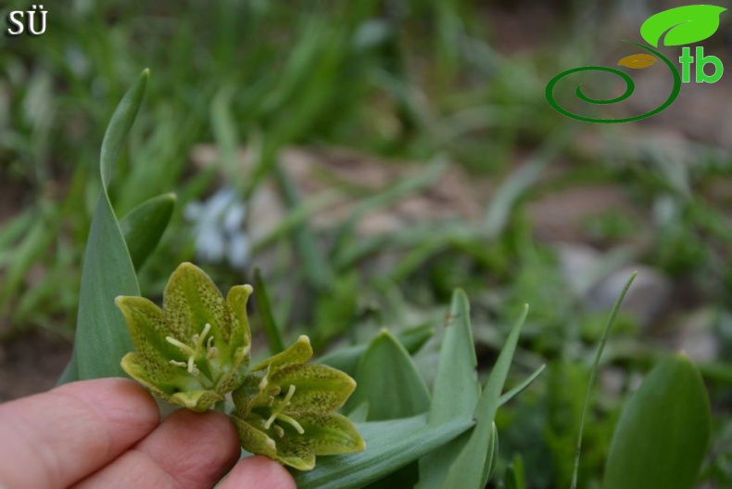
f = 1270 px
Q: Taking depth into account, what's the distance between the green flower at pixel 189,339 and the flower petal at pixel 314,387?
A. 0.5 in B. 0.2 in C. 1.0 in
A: C.
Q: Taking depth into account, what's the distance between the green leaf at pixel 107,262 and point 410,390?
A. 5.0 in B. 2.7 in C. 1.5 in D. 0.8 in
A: B.
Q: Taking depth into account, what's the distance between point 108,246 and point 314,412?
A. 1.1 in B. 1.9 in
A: B.
